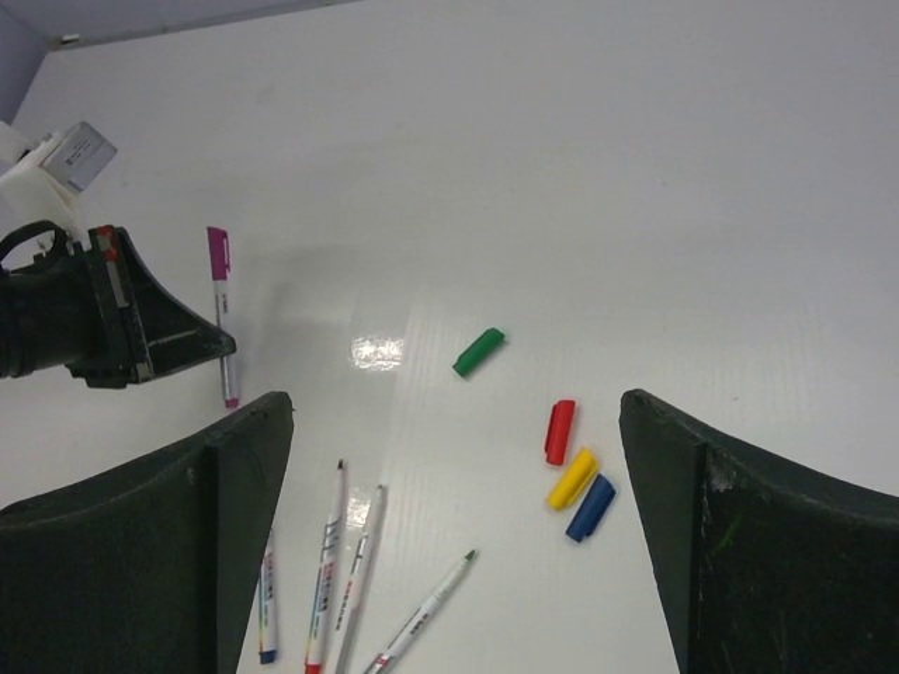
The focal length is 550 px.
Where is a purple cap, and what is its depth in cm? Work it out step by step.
Pixel: (219, 253)
Endpoints: (217, 228), (222, 280)
Size in pixels = √((222 - 217)² + (280 - 228)²) = 52 px
Real size ≈ 4.1 cm
Depth = focal length × real size / size in pixels = 550 × 4.1 / 52 = 43.4 cm
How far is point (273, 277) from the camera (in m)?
0.473
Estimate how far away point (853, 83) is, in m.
0.386
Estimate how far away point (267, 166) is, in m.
0.525
